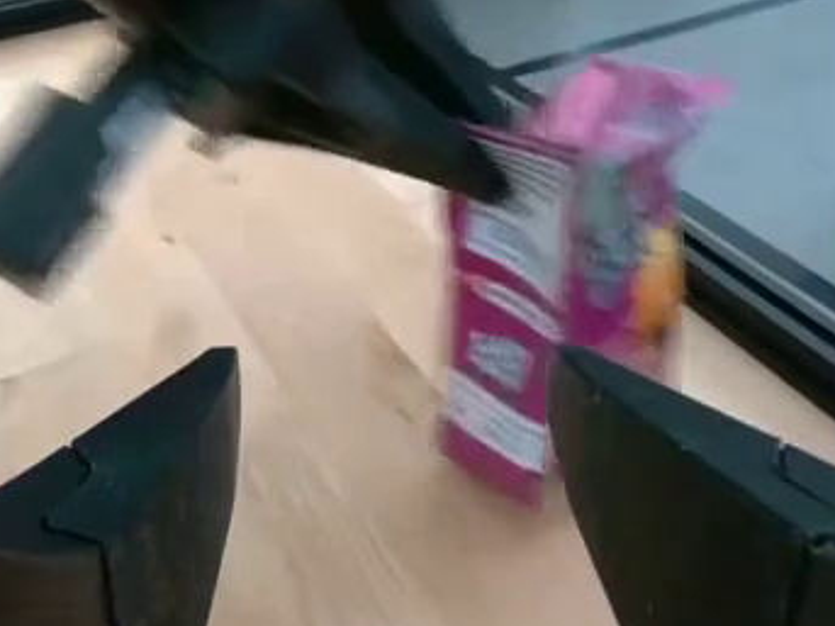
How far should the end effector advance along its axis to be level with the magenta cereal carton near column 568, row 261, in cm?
8.0 centimeters or so.
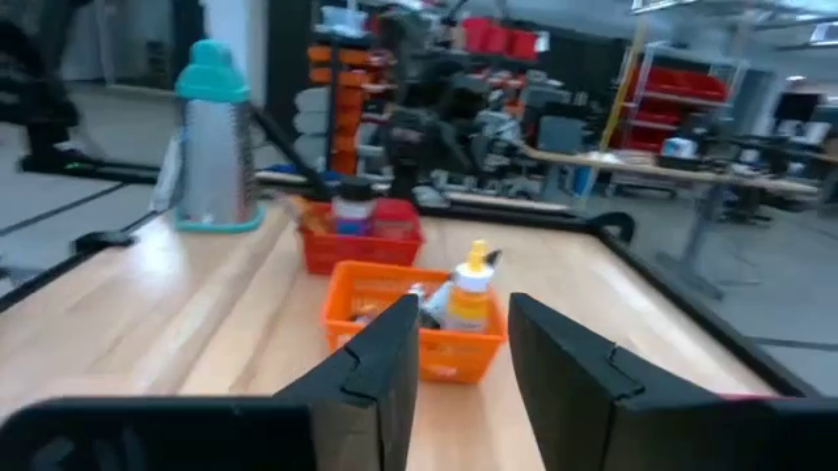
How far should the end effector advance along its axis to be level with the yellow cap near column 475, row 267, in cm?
22.1 centimeters or so.
